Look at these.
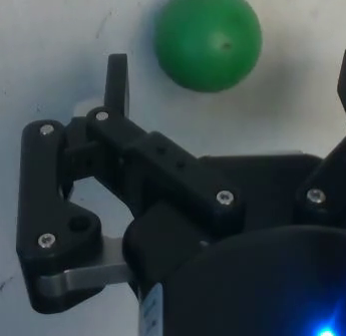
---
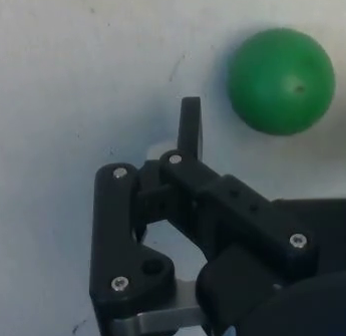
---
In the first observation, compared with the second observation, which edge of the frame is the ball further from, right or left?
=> right
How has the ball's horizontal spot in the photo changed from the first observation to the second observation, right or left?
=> right
